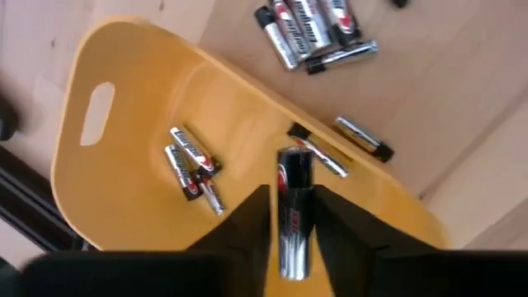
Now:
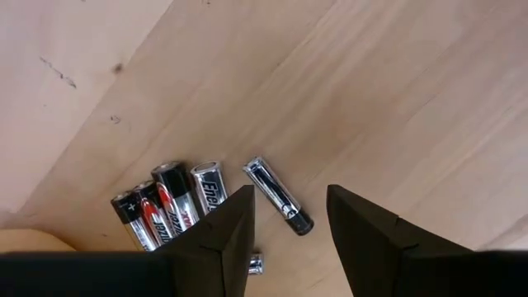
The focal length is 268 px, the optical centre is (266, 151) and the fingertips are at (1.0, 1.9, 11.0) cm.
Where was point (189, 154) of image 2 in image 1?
out of view
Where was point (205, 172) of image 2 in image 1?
out of view
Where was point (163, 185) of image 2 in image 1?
out of view
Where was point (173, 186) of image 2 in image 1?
out of view
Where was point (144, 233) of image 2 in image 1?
[277, 32]
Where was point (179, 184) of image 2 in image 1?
out of view
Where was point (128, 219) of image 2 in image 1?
[265, 23]
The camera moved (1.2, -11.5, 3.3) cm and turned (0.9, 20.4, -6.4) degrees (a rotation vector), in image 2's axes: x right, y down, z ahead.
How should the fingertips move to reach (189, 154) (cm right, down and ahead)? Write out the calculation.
Match in image 1: out of view, so can't triangulate
Depth by eye ≈ 11.9 cm
Right of the camera = (x - centre x) × depth / focal length = (189 - 266) × 11.9 / 268 = -3.4 cm
Down from the camera = (y - centre y) × depth / focal length = (154 - 151) × 11.9 / 268 = 0.1 cm
Offset = (right, down, depth) - fingertips = (-3.4, 0.1, 11.9) - (1.0, 1.9, 11.0) = (-4.4, -1.8, 0.9) cm
Between the fingers? maybe
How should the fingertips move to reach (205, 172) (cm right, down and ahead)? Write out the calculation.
Match in image 1: out of view, so can't triangulate
Depth by eye ≈ 11.5 cm
Right of the camera = (x - centre x) × depth / focal length = (205 - 266) × 11.5 / 268 = -2.6 cm
Down from the camera = (y - centre y) × depth / focal length = (172 - 151) × 11.5 / 268 = 0.9 cm
Offset = (right, down, depth) - fingertips = (-2.6, 0.9, 11.5) - (1.0, 1.9, 11.0) = (-3.6, -1.0, 0.5) cm
Between the fingers? maybe
